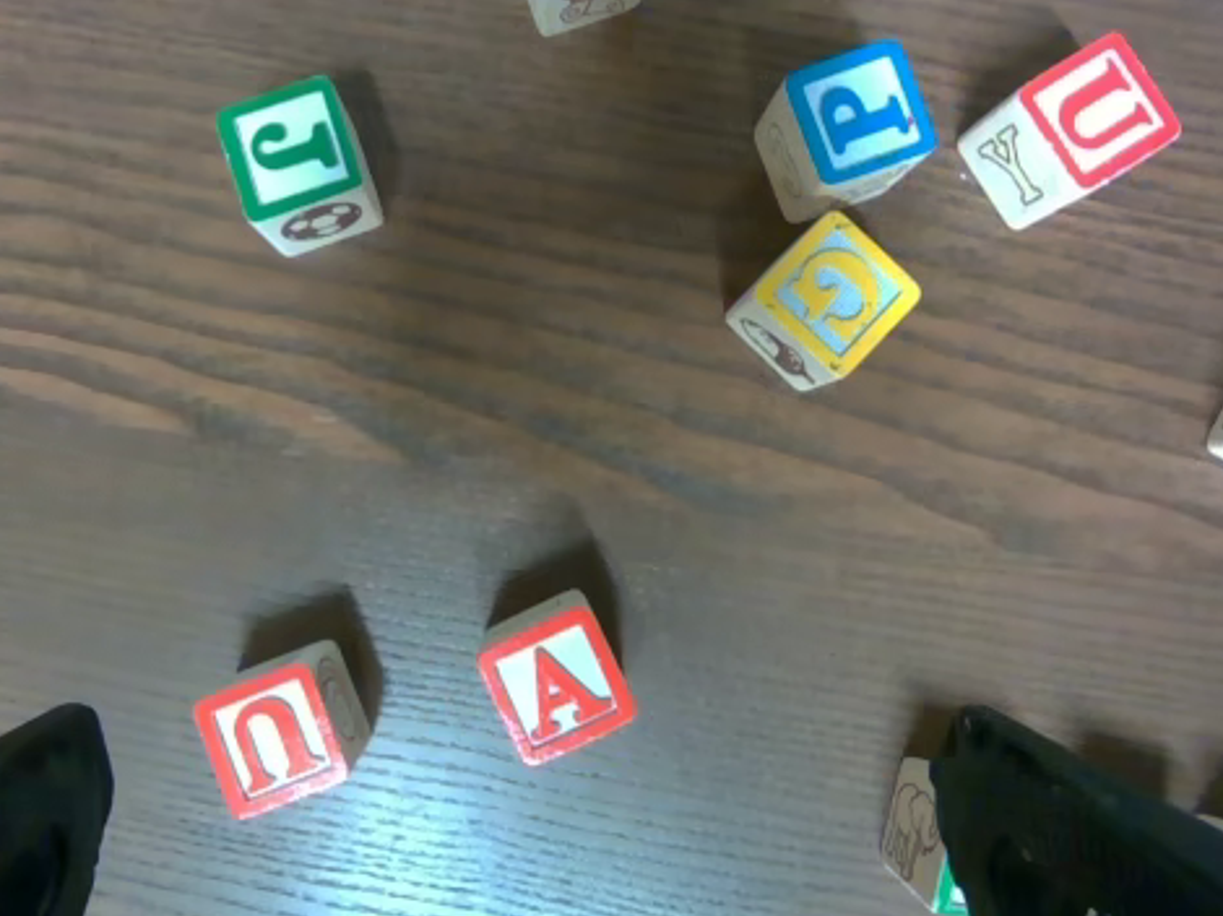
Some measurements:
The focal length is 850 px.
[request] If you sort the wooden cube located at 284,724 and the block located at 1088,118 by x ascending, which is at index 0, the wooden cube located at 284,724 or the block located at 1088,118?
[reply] The wooden cube
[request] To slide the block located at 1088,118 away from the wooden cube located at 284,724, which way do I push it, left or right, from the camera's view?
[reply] Right
